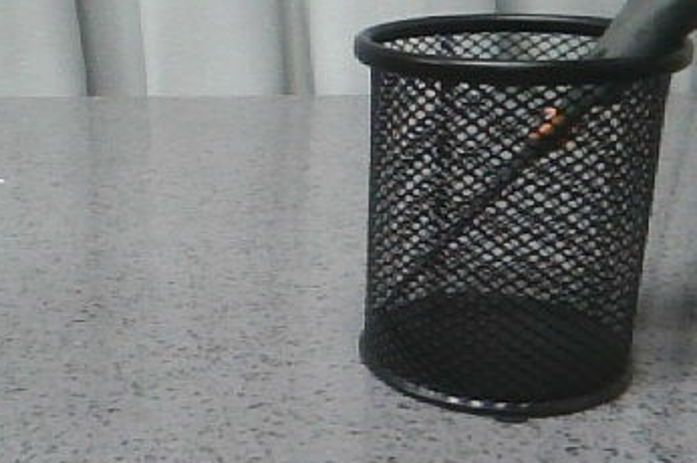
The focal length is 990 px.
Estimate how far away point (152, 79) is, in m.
0.680
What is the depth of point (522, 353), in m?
0.262
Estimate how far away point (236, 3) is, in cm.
65.1
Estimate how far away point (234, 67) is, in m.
0.667
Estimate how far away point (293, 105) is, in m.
0.733
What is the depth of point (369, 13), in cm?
65.3
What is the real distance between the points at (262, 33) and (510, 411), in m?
0.460
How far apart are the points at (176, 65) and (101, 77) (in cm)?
7.6
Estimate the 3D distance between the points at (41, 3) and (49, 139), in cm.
8.9
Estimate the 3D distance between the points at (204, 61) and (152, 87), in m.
0.043
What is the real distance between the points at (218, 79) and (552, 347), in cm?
45.8
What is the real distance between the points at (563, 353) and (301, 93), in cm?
49.8
